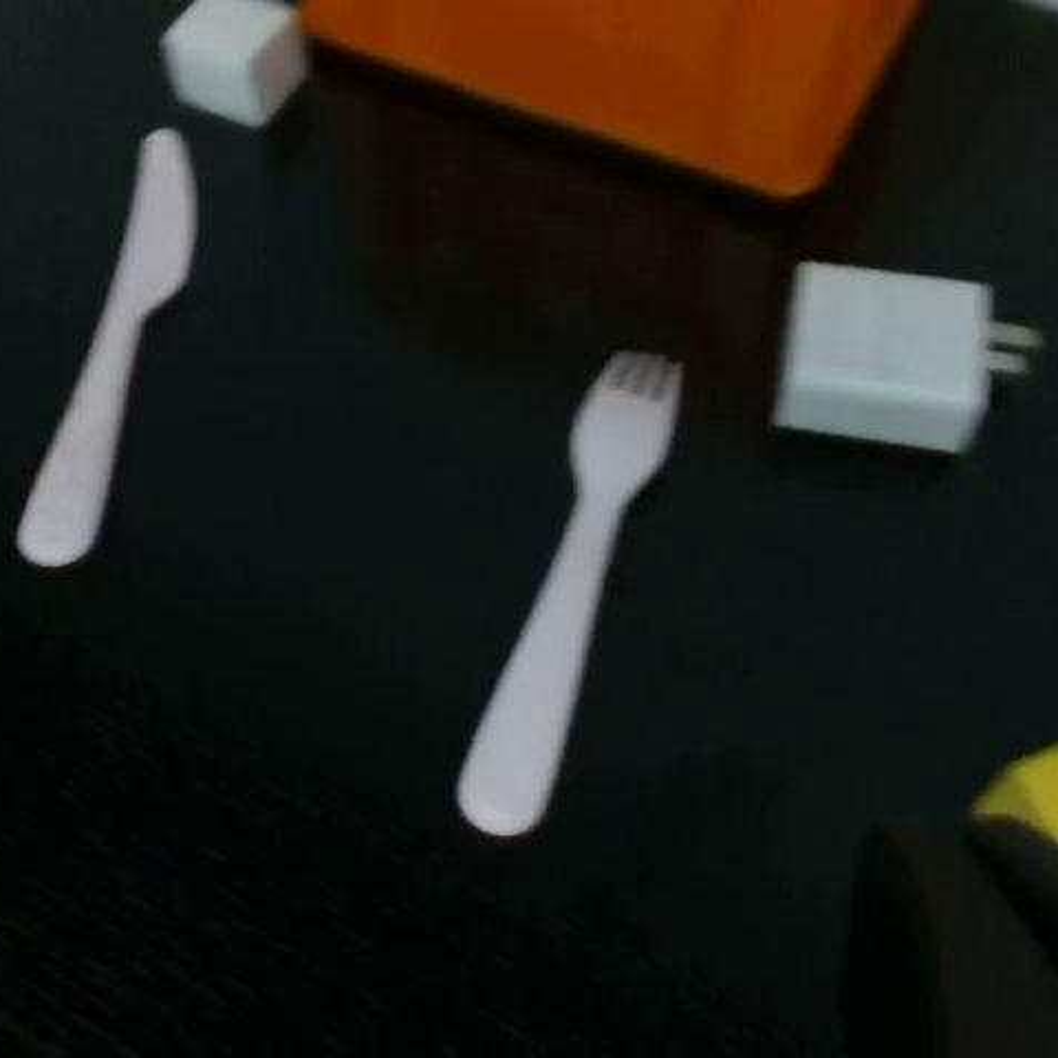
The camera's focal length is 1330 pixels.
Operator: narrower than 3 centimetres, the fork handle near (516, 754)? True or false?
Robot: True
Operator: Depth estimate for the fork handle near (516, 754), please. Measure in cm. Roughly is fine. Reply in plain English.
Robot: Estimated at 35 centimetres.
